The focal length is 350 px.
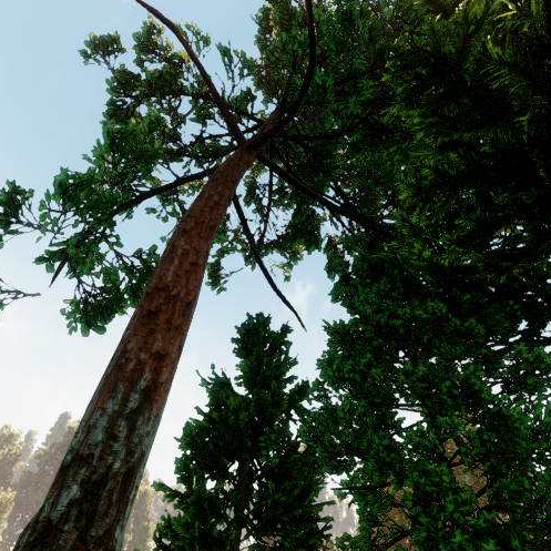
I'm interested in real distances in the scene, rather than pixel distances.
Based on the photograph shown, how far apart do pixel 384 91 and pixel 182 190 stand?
16050 mm

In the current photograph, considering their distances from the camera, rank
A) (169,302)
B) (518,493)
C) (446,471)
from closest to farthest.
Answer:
(169,302) → (446,471) → (518,493)

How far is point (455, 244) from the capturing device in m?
11.0

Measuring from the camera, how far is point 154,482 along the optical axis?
1057 cm

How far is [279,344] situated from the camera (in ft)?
49.8

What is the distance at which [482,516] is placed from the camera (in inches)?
286

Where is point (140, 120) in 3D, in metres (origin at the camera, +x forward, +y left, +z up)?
(22.65, 8.60, 9.90)

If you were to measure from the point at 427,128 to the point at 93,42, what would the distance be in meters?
22.0

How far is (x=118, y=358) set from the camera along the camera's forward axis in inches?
242

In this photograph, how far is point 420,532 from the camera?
7735mm

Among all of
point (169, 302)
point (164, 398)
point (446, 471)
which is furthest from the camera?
point (446, 471)

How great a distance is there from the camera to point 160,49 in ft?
72.8

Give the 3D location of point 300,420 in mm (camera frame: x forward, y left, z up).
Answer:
(12018, -869, -4909)

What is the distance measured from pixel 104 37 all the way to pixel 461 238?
23.1 m

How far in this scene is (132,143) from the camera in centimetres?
1340

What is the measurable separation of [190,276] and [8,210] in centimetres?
1240

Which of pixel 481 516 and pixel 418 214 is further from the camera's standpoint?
pixel 418 214

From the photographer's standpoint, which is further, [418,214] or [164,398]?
[418,214]

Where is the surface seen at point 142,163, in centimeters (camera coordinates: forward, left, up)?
(1269, 473, 400)

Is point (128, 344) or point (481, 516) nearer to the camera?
point (128, 344)

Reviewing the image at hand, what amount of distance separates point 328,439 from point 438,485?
135 inches

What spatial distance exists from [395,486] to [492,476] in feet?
9.32

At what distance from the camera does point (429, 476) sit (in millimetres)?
8548
